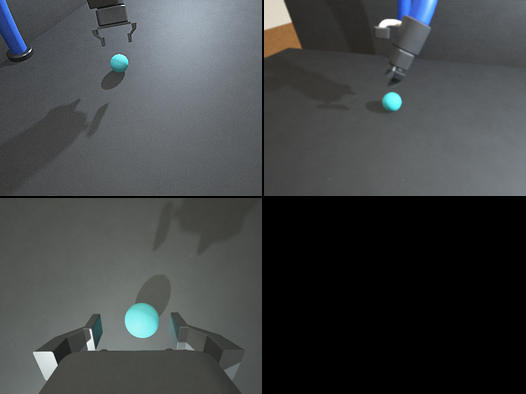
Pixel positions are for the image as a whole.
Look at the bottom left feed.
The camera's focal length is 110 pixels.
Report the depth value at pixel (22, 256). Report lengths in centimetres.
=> 28.5
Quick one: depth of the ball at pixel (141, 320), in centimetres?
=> 15.5
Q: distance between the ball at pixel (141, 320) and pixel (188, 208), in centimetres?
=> 24.7
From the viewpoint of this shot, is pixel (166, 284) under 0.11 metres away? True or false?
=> false
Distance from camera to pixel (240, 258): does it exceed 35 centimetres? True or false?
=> false
